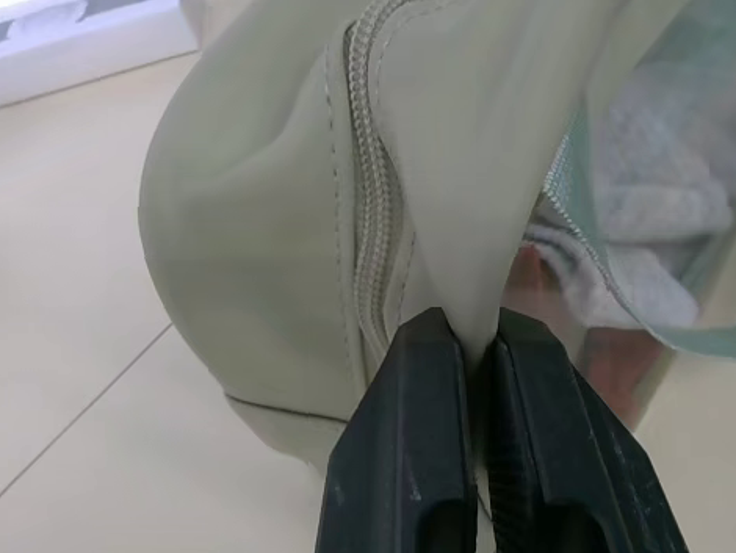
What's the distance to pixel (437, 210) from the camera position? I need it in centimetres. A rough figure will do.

about 9 centimetres

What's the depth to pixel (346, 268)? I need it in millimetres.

about 109 millimetres

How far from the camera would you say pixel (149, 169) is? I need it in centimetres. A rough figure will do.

about 12 centimetres

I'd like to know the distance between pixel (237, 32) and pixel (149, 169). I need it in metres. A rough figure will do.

about 0.03 metres

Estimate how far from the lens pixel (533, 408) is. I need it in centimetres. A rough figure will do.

about 7 centimetres

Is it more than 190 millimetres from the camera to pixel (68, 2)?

yes

